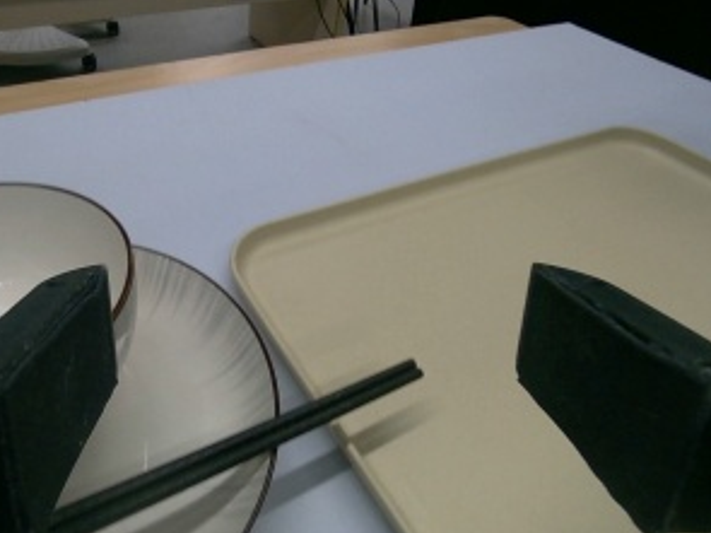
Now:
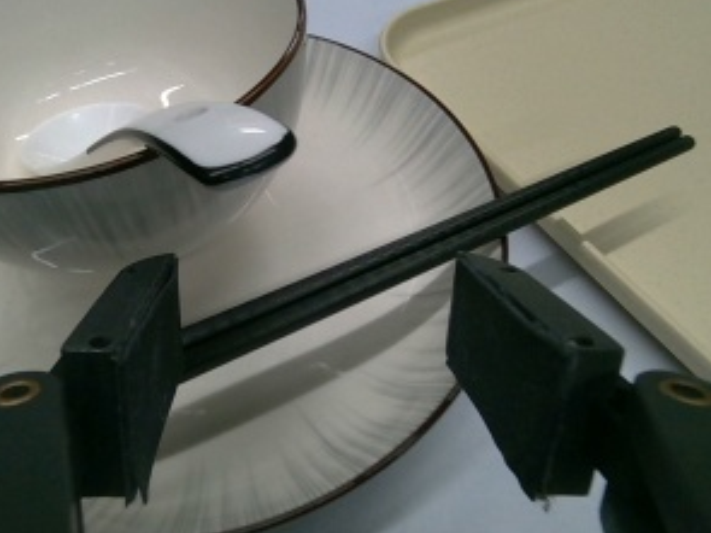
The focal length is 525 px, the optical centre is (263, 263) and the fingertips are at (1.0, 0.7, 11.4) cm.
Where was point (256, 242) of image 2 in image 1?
[102, 434]
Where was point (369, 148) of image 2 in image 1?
[207, 349]
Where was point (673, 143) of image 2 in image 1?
[409, 373]
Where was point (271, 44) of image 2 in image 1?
[109, 268]
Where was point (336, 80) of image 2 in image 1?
[184, 292]
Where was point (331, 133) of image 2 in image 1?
[178, 335]
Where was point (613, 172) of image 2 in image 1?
[365, 395]
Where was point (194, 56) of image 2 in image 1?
[48, 270]
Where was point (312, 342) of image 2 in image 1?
[130, 528]
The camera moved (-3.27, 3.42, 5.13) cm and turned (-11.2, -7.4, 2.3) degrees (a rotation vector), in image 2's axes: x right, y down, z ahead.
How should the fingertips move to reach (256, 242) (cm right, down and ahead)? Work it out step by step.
Same point in image 1: (102, 434)
Lens distortion: small
Corrected for the turn = (102, 434) rotated by (11.2, 7.4, -2.3) degrees = (184, 327)
Parallax in y = 327 - 242 = 85 px
Pixels from centre = 327 - 263 = 64 px
Depth = (focal length × move down - pixels from centre × move ahead) / parallax = (525 × 3.42 - 64 × 5.13) / 85 = (1795.5 - 328.32) / 85 = 1467.18 / 85 = 17.3 cm
Right of the camera = (x - centre x) × depth / focal length = (256 - 263) × 17.3 / 525 = -0.2 cm
Down from the camera = (y - centre y) × depth / focal length = (242 - 263) × 17.3 / 525 = -0.7 cm
Offset = (right, down, depth) - fingertips = (-0.2, -0.7, 17.3) - (1.0, 0.7, 11.4) = (-1.2, -1.4, 5.9) cm
Is that point where the fingertips would close? no
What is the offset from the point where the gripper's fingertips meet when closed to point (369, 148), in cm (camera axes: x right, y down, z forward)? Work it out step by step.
Same point in image 1: (207, 349)
Lens distortion: small
Corrected for the turn = (207, 349) rotated by (11.2, 7.4, -2.3) degrees = (277, 246)
Parallax in y = 246 - 148 = 98 px
Pixels from centre = 246 - 263 = -17 px
Depth = (focal length × move down - pixels from centre × move ahead) / parallax = (525 × 3.42 - (-17) × 5.13) / 98 = (1795.5 - (-87.21)) / 98 = 1882.71 / 98 = 19.2 cm
Right of the camera = (x - centre x) × depth / focal length = (369 - 263) × 19.2 / 525 = 3.9 cm
Down from the camera = (y - centre y) × depth / focal length = (148 - 263) × 19.2 / 525 = -4.2 cm
Offset = (right, down, depth) - fingertips = (3.9, -4.2, 19.2) - (1.0, 0.7, 11.4) = (2.9, -4.9, 7.8) cm
Is that point where the fingertips would close? no
